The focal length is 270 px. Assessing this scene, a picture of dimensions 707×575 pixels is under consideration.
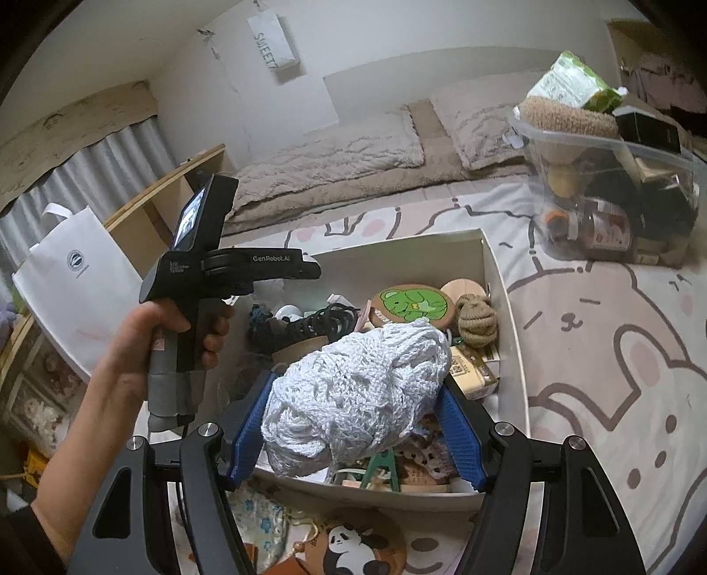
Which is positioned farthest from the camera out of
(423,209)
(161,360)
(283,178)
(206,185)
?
(283,178)

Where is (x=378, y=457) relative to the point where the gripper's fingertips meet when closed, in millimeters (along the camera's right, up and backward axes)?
(16, -84, -61)

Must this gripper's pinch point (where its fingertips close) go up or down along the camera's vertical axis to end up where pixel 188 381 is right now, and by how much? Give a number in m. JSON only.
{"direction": "down", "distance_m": 0.023}

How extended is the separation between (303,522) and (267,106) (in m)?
1.316

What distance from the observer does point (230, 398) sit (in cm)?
29.1

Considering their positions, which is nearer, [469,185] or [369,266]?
[369,266]

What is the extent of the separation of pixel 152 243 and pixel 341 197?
2.844 ft

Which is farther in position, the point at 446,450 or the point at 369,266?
the point at 369,266

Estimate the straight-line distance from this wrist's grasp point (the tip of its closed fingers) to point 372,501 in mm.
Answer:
115

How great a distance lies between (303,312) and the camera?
0.398 m

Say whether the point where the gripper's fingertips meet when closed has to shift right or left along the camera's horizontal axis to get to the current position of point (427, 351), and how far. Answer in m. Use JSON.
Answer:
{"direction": "right", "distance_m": 0.026}

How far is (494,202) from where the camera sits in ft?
1.582

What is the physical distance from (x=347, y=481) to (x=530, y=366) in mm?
222

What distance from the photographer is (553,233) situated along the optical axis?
0.334 meters

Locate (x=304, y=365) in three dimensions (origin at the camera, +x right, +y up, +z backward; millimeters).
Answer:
(-19, -22, -96)

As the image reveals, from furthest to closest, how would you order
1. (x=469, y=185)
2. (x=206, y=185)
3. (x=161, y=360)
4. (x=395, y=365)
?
1. (x=469, y=185)
2. (x=206, y=185)
3. (x=161, y=360)
4. (x=395, y=365)

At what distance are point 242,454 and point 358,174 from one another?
29.22 inches

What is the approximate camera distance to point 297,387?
0.283ft

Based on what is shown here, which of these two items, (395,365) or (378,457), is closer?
(395,365)

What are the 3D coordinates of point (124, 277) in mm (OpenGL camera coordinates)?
(-534, 60, -459)

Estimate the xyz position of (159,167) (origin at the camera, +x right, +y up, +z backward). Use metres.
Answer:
(-0.979, 0.681, -0.969)

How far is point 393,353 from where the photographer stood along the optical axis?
0.098 metres

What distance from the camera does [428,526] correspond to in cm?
17.1

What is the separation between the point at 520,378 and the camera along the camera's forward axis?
14.3 cm

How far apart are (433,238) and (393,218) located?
0.933 feet

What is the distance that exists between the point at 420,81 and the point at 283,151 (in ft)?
1.941

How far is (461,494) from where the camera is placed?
0.345 ft
